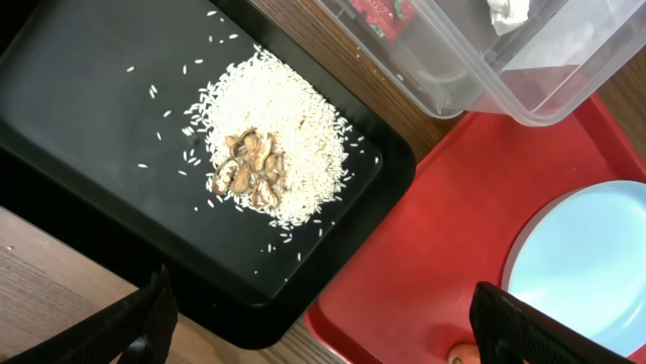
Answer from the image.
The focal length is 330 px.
Side of the black tray at pixel (91, 91) with respect to the end effector: left or right?
Left
Work out whether, in its camera frame, the gripper shifts up or down to point straight at the black tray at pixel (91, 91).
Up
